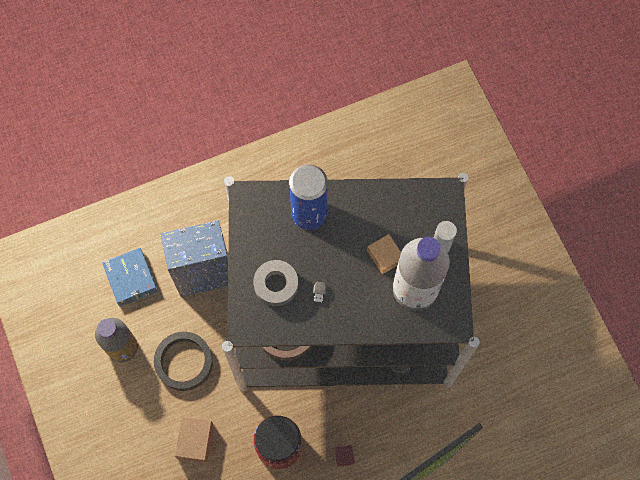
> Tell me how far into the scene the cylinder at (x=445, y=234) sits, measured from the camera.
Approximately 1.47 metres
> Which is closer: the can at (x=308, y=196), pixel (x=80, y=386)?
The can at (x=308, y=196)
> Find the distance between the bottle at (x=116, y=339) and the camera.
Approximately 1.71 metres
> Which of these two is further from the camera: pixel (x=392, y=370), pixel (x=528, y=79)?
Pixel (x=528, y=79)
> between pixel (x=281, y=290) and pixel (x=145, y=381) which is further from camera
Pixel (x=145, y=381)
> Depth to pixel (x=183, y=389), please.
Approximately 1.79 metres
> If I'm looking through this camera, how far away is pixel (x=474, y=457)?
Approximately 1.77 metres
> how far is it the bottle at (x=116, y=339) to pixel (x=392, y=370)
Approximately 0.48 metres
